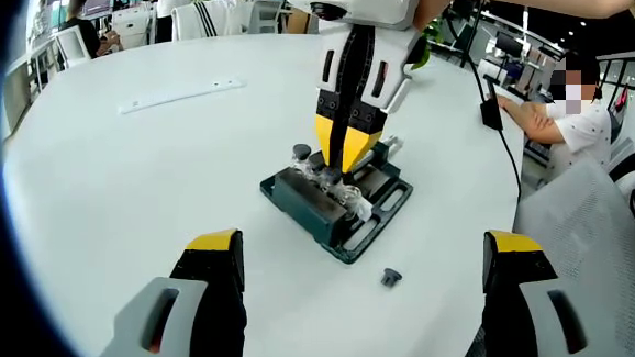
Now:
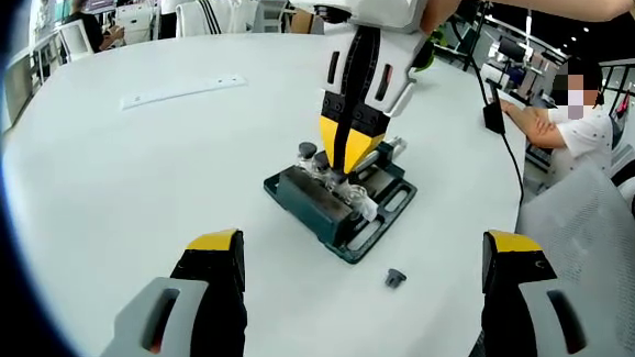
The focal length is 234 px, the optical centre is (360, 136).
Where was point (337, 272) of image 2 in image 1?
[334, 272]
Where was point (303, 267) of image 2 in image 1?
[300, 267]
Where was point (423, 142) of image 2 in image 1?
[419, 140]
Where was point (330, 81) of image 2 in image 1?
[324, 80]
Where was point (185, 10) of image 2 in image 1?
[180, 13]
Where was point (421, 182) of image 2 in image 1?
[417, 181]
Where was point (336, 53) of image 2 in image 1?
[331, 52]
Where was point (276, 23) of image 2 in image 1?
[272, 24]
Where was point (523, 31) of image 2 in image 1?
[520, 26]
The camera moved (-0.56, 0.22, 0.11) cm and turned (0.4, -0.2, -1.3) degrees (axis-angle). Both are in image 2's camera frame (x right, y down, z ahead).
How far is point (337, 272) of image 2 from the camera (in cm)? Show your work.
Same point in image 1: (334, 272)
Lens distortion: too large to triangulate
Depth by eye ≈ 18.2 cm
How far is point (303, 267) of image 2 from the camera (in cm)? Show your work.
Same point in image 1: (300, 267)
Lens distortion: too large to triangulate
Depth by eye ≈ 17.7 cm
